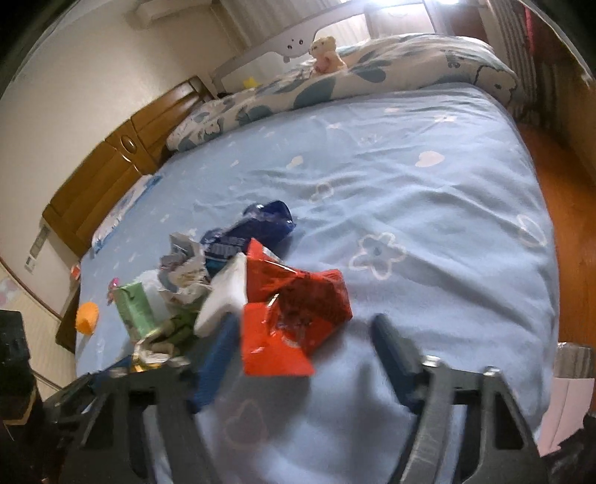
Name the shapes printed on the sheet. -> The sheet is printed with hearts and flowers.
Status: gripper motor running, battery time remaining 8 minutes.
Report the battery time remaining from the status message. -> The battery time remaining is 8 minutes.
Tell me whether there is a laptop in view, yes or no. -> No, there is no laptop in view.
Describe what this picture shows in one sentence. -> A gripper's dark jaws are in front of a bed with a light blue patterned sheet, where several crumpled wrappers lie in a pile, with bedding and a small stuffed toy further back.
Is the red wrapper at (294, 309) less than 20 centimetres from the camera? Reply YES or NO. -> YES
